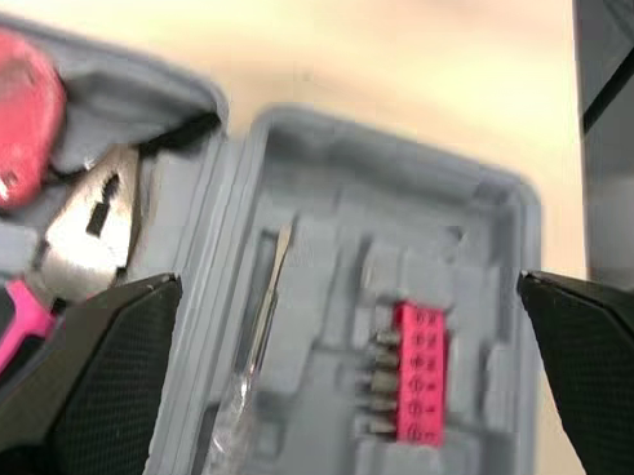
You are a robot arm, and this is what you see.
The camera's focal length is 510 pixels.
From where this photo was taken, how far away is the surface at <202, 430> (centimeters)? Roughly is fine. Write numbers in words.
sixteen centimetres

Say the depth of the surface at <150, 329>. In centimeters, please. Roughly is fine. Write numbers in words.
nine centimetres

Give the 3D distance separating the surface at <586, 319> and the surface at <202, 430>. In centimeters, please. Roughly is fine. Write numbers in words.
twelve centimetres

